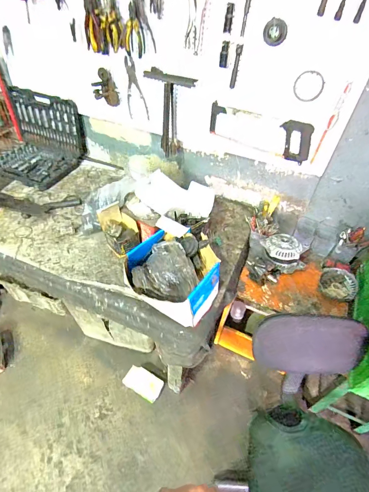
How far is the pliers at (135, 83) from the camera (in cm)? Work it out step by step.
Edge pixels: (125, 55), (149, 120)
Real size across the line of sight ≈ 28.1 cm
Size in pixels = √((149 - 125)² + (120 - 55)²) = 69 px
Focal length ≈ 290 px
Depth = focal length × real size / size in pixels = 290 × 28.1 / 69 = 118.1 cm
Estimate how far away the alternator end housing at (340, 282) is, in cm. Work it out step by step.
Edge pixels: (318, 284), (358, 284)
Real size across the line of sight ≈ 15.7 cm
Size in pixels = 358 - 318 = 40 px
Depth = focal length × real size / size in pixels = 290 × 15.7 / 40 = 113.8 cm
